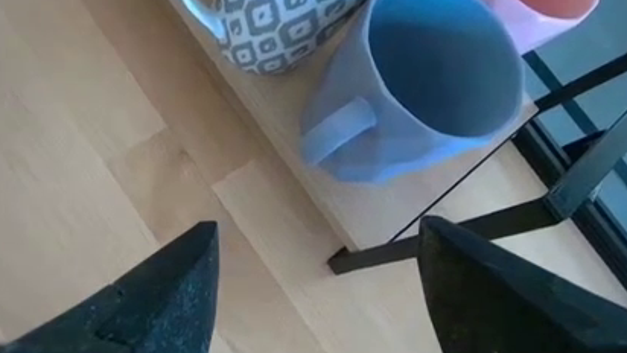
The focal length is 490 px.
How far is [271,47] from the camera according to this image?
0.893 feet

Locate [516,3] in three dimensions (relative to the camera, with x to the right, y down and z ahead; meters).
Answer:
(0.104, -0.090, 0.263)

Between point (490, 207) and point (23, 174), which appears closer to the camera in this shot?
point (23, 174)

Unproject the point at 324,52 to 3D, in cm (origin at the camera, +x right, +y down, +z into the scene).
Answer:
(0.7, -8.2, 33.0)

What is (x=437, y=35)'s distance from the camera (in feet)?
0.882

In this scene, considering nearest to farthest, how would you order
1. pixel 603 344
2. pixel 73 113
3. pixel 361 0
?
pixel 603 344
pixel 361 0
pixel 73 113

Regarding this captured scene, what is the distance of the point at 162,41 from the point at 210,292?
28.2cm

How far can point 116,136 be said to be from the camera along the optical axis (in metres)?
0.305

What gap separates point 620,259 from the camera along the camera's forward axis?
418 mm

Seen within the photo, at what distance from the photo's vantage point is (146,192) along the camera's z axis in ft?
0.989

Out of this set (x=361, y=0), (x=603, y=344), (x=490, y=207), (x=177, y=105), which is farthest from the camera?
(x=490, y=207)

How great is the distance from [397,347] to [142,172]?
0.201 m

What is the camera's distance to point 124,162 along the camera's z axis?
0.302m

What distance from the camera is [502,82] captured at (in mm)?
251

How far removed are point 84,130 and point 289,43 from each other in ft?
0.459

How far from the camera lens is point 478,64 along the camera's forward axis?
0.263 m

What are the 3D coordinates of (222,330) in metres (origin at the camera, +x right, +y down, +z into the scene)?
(-0.054, 0.092, 0.295)

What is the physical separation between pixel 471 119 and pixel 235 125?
155mm

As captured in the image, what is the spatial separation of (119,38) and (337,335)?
243 millimetres

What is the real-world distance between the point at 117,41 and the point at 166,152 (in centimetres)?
8.5

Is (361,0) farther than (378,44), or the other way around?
(378,44)

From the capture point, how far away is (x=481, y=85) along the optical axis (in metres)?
0.261
